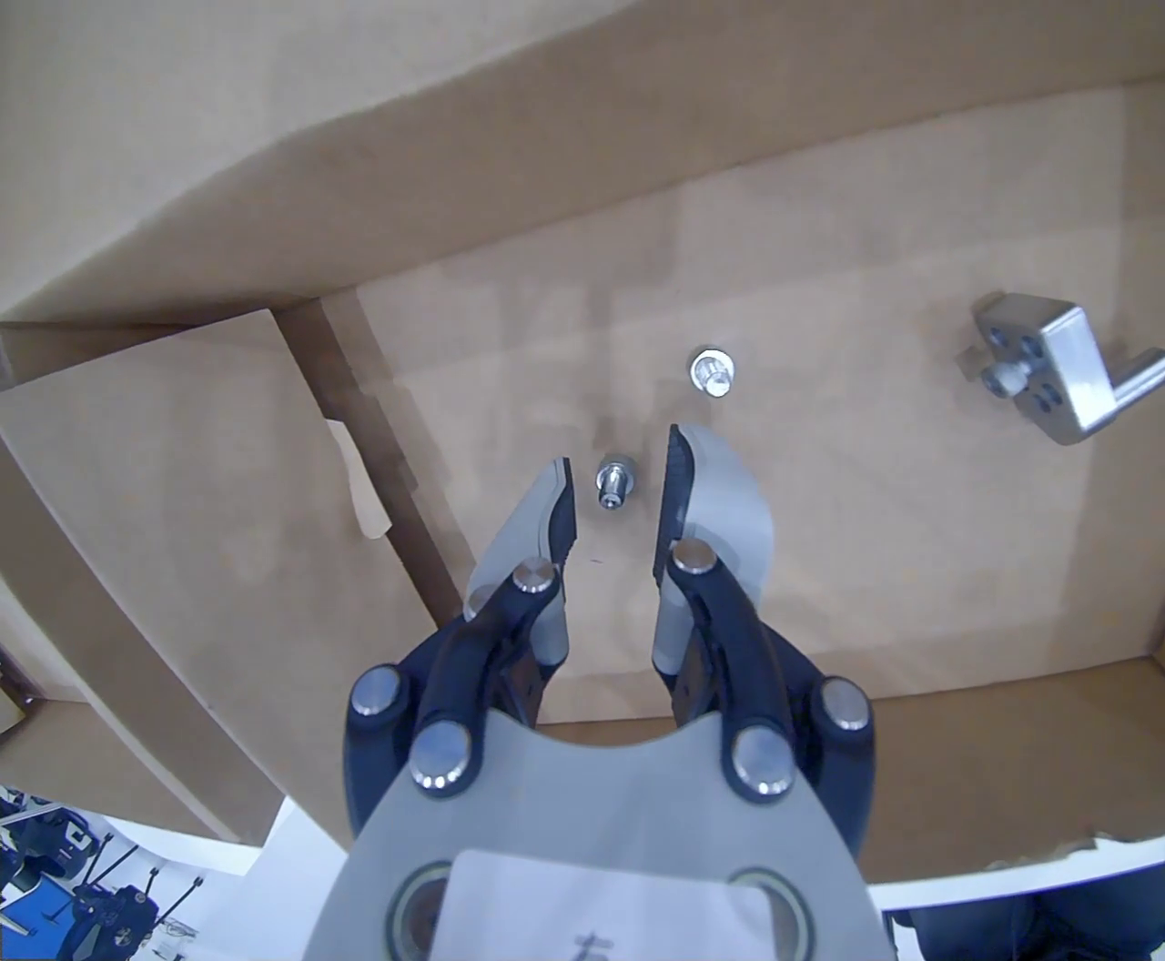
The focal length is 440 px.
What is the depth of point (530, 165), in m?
0.084
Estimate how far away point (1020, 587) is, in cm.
14.5
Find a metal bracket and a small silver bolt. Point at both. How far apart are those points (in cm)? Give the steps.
Metal bracket: at (1045, 371), depth ≈ 10.0 cm
Small silver bolt: at (612, 481), depth ≈ 13.8 cm
Gap in the image plane ≈ 10.7 cm
Depth gap = 13.8 - 10.0 = 3.8 cm
Total distance = √(gap in the image plane² + depth gap²) = √(10.7² + 3.8²) = 11.4 cm
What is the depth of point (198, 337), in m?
0.099
